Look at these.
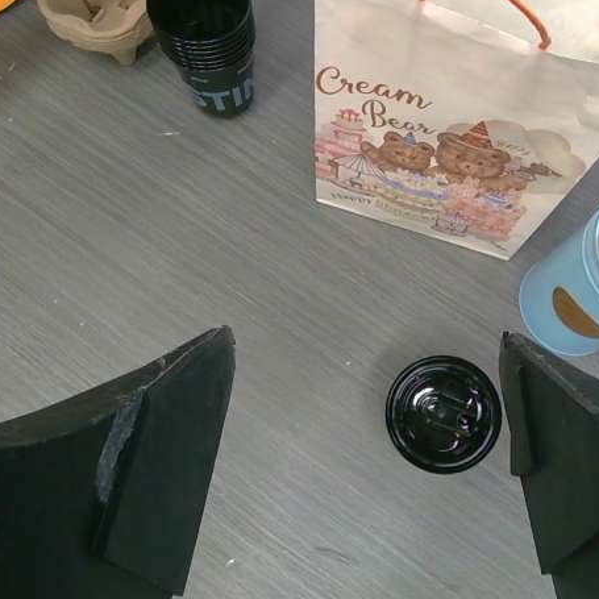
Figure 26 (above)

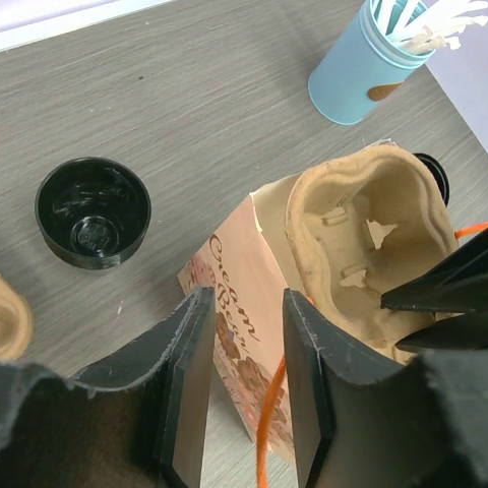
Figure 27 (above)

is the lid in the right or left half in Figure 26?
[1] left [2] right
2
